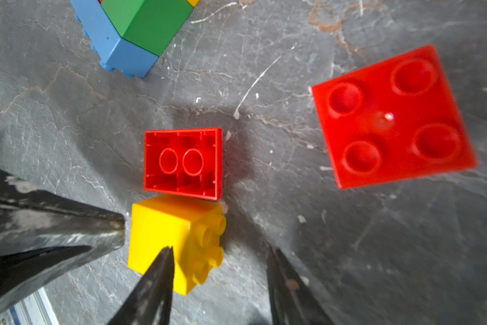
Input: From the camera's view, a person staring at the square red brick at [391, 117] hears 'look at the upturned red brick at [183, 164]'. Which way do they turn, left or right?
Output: Left.
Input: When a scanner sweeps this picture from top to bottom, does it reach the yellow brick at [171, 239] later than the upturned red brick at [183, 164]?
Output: Yes.
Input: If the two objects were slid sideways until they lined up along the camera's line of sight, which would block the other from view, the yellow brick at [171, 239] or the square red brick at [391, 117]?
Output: The square red brick.
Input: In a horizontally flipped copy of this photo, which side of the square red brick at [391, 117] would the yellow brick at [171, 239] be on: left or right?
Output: Right.
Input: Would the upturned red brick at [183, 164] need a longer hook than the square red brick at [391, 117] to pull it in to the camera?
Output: Yes.
